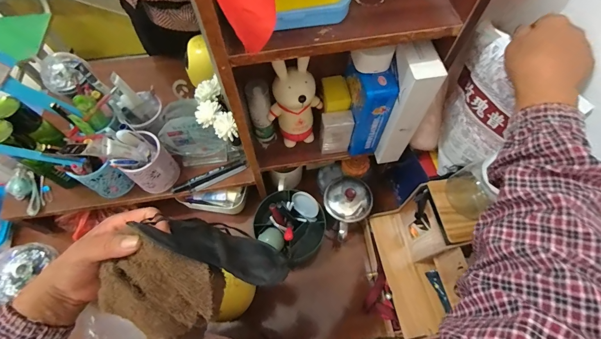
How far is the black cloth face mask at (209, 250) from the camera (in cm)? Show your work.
Edge pixels: (132, 222), (282, 281)
True span ≈ 17.1 cm
Apparent span = √((282 - 132)² + (281 - 222)²) = 161 px
Focal length ≈ 310 px
Depth = focal length × true span / apparent span = 310 × 17.1 / 161 = 32.9 cm
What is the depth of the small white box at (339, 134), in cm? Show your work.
Edge pixels: (336, 111), (336, 153)
True span ≈ 7.7 cm
Apparent span = 153 - 111 = 42 px
Depth = focal length × true span / apparent span = 310 × 7.7 / 42 = 56.8 cm
